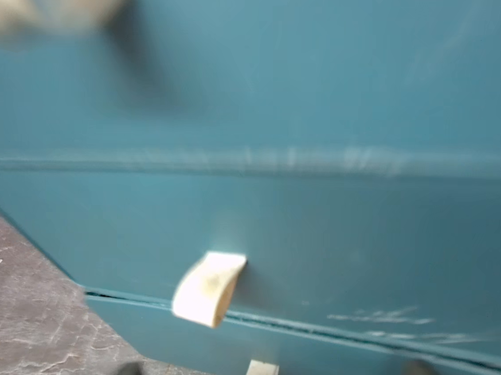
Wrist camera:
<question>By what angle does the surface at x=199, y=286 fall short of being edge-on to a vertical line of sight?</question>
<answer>80 degrees</answer>
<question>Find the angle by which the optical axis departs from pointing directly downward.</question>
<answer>52 degrees</answer>
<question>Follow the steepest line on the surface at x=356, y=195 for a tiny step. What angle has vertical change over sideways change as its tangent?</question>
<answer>88 degrees</answer>
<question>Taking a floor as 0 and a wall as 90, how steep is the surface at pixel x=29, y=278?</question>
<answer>0 degrees</answer>
